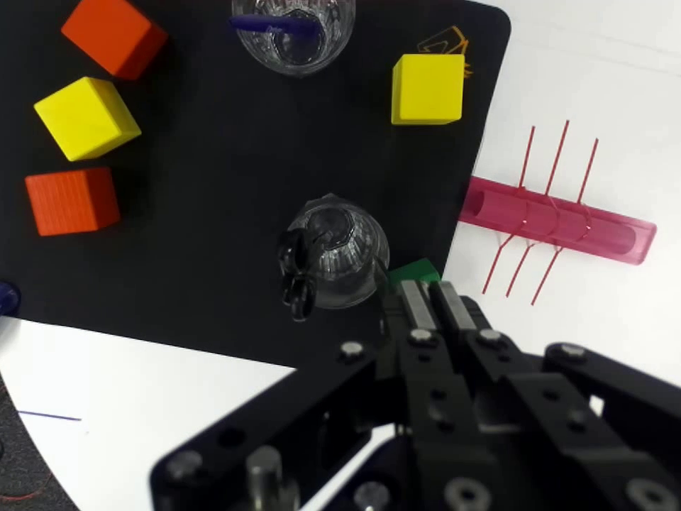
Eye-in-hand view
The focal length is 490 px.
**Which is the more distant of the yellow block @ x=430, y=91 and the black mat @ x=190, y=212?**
The black mat

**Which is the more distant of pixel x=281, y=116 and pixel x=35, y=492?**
Pixel x=35, y=492

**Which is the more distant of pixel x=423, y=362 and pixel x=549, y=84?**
Pixel x=549, y=84

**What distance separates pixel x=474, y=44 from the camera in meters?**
0.430 m

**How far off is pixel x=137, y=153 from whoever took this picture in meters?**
0.437 m

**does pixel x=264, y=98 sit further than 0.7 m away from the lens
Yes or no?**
No

